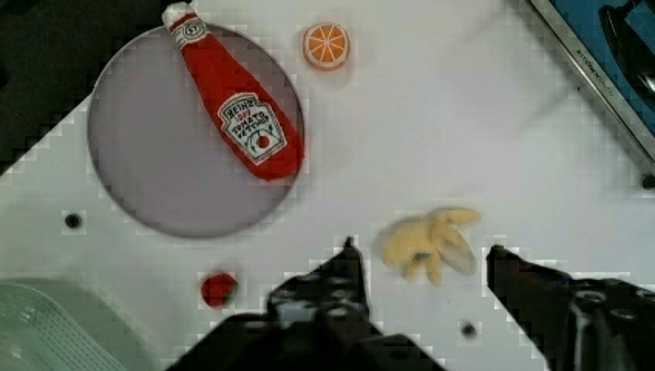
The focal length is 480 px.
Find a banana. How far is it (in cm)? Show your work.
Pixel: (428, 241)
Opposite edges: (374, 246), (468, 246)
Apparent size = 468 - 374 = 94 px
Actual size ≈ 11.1 cm
Depth = focal length · actual size / apparent size = 480 · 11.1 / 94 = 56.7 cm
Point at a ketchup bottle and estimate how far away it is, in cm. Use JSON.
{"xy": [235, 108], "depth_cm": 51.2}
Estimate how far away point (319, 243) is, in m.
0.572
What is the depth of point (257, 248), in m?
0.571
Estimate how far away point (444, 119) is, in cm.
57.6
